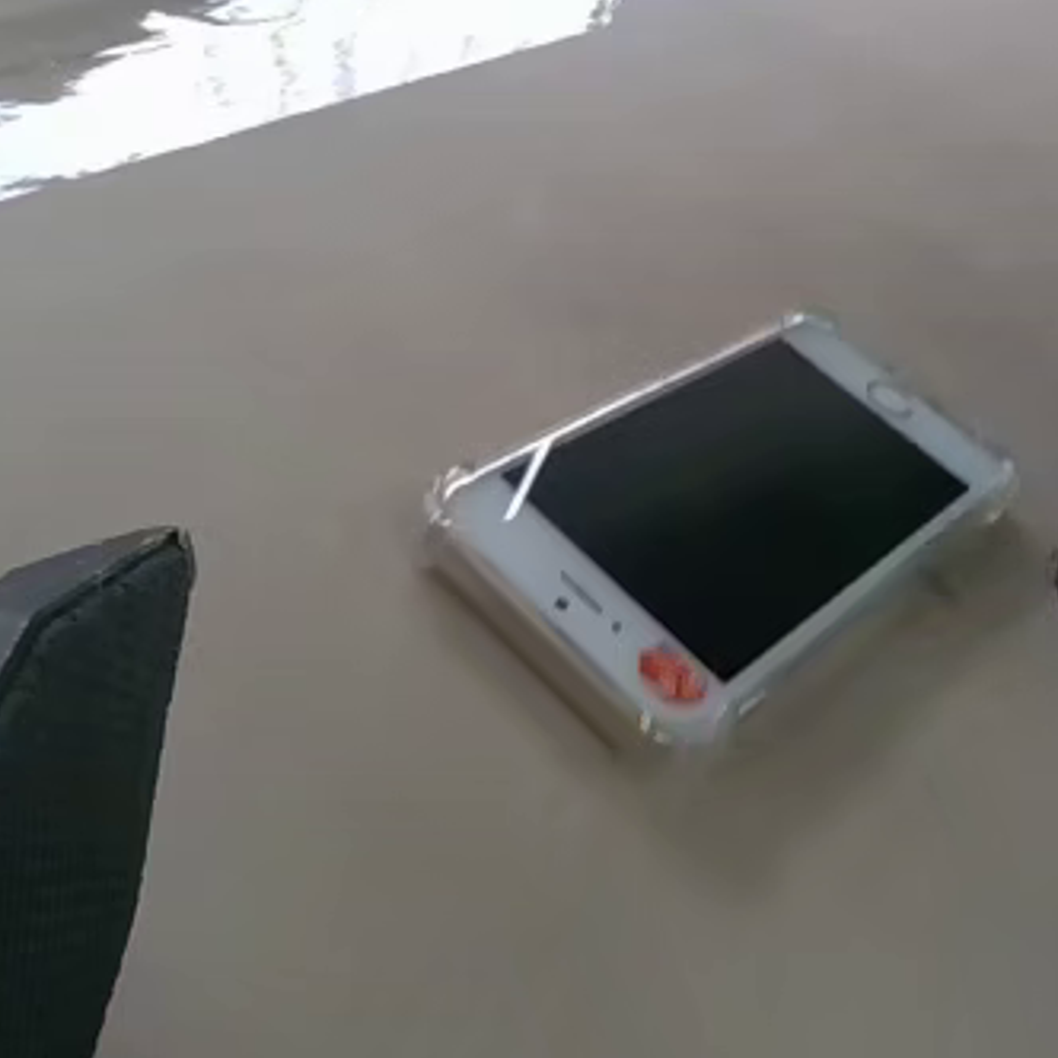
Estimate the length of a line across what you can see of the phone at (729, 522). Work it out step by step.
Real span ≈ 6.1 cm
Edges: (624, 398), (830, 641)
Span in pixels = √((830 - 624)² + (641 - 398)²) = 319 px
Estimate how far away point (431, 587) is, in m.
0.201
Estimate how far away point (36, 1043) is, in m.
0.069
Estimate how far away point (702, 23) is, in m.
0.401
